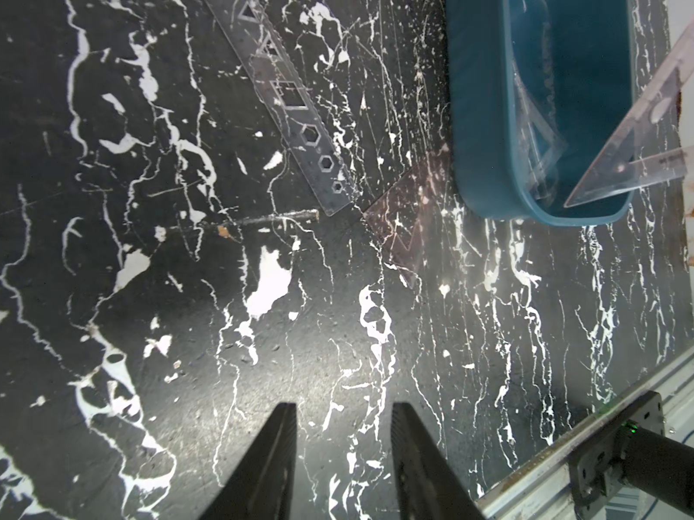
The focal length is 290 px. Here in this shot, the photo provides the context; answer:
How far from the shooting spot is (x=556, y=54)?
0.293 meters

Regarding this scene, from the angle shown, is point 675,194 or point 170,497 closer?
point 170,497

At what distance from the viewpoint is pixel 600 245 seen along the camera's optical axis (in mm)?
352

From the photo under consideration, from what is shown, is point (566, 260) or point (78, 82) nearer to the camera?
point (78, 82)

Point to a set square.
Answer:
[628, 135]

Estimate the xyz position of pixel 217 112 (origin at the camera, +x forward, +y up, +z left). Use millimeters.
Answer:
(173, 83, 78)

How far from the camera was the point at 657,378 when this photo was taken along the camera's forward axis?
413 mm

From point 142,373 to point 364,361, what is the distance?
13.7 centimetres

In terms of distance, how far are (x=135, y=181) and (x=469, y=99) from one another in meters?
0.229

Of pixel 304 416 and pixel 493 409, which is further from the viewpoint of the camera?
pixel 493 409

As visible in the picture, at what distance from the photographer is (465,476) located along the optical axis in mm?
260

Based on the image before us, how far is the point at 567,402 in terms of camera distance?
32.4 cm

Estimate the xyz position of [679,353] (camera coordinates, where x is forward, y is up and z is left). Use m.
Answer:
(0.445, -0.133, -0.504)

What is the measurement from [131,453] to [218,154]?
6.40 inches

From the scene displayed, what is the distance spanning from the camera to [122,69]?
153 millimetres

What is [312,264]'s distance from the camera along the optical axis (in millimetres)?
198

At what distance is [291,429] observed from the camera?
88 mm

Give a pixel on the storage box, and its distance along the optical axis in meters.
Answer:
(476, 112), 0.213 meters
